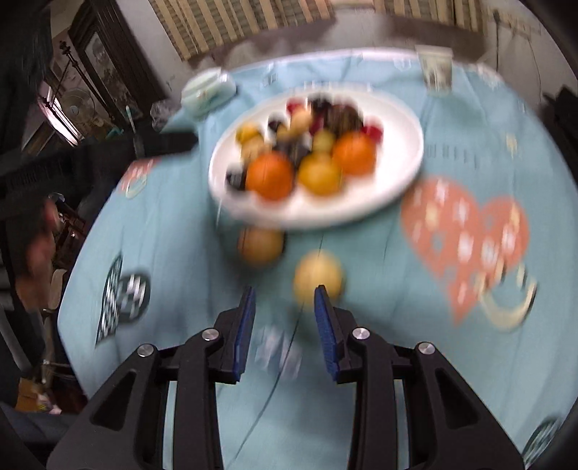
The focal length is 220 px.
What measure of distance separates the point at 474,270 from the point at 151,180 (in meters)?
0.492

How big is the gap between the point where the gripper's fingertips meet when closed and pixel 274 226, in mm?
74

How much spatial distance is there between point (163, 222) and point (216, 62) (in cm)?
121.9

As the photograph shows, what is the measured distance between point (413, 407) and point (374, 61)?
0.581 metres

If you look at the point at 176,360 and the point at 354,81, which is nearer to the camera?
the point at 176,360

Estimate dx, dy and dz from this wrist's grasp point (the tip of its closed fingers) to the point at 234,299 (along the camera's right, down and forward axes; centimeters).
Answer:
(-4.8, 2.2, 6.6)

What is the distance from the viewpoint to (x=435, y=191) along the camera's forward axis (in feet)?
0.601

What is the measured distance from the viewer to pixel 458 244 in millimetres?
152

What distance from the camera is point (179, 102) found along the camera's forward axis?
0.948 metres

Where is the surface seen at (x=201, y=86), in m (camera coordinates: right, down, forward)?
(-0.184, -0.327, 0.377)

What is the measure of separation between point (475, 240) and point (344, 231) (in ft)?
0.422

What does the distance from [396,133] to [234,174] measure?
0.193 meters

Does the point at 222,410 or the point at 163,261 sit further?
the point at 163,261

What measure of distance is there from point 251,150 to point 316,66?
1.224 feet

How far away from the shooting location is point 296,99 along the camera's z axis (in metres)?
0.297

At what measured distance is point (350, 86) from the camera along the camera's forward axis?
12.86 inches

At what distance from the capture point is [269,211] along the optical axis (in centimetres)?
22.1

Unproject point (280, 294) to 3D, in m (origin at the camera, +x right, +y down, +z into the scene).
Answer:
(-0.005, 0.050, 0.185)

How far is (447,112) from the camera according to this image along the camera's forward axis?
229 mm

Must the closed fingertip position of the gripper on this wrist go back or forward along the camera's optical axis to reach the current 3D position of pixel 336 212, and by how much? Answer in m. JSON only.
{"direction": "forward", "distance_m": 0.038}

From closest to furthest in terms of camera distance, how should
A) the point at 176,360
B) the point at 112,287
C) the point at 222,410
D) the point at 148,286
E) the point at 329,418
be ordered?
the point at 176,360 < the point at 329,418 < the point at 222,410 < the point at 148,286 < the point at 112,287

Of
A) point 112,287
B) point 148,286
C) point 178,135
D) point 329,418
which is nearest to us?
point 178,135

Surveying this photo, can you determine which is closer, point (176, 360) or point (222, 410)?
point (176, 360)

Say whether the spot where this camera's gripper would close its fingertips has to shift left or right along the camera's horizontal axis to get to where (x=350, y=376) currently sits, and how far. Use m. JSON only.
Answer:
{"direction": "right", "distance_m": 0.021}

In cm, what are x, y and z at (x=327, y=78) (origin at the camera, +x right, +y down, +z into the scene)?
(8.4, -32.6, 36.7)

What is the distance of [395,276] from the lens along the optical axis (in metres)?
0.161

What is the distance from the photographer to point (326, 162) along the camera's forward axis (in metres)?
0.189
